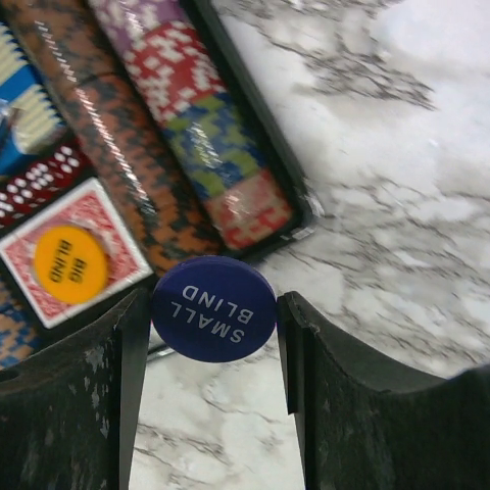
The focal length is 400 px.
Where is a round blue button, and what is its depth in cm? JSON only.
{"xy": [212, 303], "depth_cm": 14.3}
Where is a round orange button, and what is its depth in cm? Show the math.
Location: (69, 262)
Endpoints: (52, 228), (88, 300)
Apparent span = √((88 − 52)² + (300 − 228)²) = 80 px
True span ≈ 4.8 cm
Distance = focal length × true span / apparent span = 400 × 4.8 / 80 = 24.0 cm
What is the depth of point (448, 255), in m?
0.22
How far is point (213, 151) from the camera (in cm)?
19.1
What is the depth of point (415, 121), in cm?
21.2
